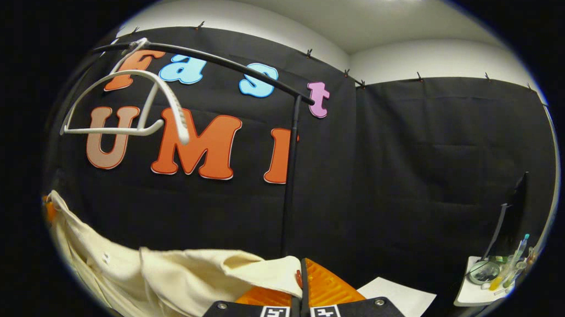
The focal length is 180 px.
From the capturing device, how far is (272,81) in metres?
0.352

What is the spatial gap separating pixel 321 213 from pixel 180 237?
80.1 centimetres

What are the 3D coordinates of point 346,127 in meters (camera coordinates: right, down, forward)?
(0.450, -0.255, 1.168)

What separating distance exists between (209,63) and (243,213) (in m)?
0.871

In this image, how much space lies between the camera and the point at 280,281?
0.084m

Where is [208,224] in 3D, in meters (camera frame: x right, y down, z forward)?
(-0.342, 0.324, 0.689)

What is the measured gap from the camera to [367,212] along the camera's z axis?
40.06 inches

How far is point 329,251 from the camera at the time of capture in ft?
3.229

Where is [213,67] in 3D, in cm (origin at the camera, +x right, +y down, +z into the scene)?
(-35.4, -52.9, 72.7)

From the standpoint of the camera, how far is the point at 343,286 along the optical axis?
0.243 ft

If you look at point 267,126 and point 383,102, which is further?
point 383,102

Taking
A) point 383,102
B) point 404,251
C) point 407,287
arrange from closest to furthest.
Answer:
point 407,287 < point 404,251 < point 383,102

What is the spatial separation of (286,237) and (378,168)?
3.009ft

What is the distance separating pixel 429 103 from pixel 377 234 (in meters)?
1.070

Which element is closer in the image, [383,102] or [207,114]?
[207,114]

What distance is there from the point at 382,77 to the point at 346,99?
1179 millimetres

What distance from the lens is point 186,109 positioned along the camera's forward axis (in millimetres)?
667

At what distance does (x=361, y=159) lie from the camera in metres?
1.161

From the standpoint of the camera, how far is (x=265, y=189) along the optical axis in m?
0.841

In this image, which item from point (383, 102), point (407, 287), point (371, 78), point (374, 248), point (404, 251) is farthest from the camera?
point (371, 78)

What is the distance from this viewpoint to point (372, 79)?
1.882m

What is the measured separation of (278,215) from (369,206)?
2.037 ft
